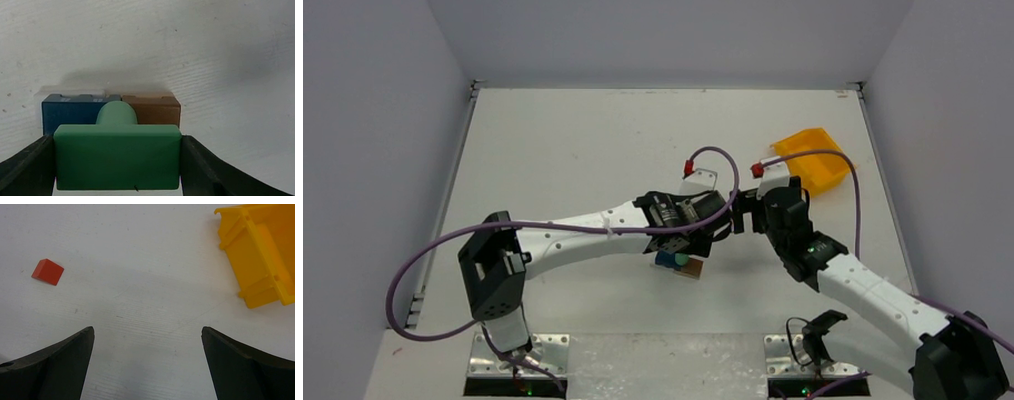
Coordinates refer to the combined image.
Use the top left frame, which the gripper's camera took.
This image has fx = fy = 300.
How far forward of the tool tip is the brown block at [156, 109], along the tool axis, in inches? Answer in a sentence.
Depth-wise, along the approach, the brown block at [156, 109] lies in front of the fingers by 2.8 in.
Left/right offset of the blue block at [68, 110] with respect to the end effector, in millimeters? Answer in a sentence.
Lining my fingers up with the blue block at [68, 110] takes a sideways move of 40 mm left.
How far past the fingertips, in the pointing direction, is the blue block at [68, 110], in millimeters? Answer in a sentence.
Depth-wise, along the approach, the blue block at [68, 110] lies in front of the fingers by 69 mm.
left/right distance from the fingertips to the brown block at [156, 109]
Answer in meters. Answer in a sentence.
The left/right gap between the gripper fingers and the brown block at [156, 109] measures 0.027 m right.
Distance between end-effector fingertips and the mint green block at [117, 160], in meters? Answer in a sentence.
The separation between the fingertips and the mint green block at [117, 160] measures 0.009 m.
